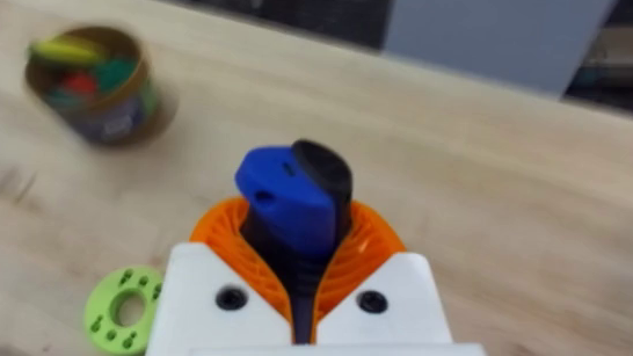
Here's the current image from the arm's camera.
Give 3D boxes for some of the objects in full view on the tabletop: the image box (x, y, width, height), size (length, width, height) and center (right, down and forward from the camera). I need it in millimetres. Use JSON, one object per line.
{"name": "brown bucket", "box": [24, 27, 136, 118], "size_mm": [131, 127, 90], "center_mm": [-270, -110, 530]}

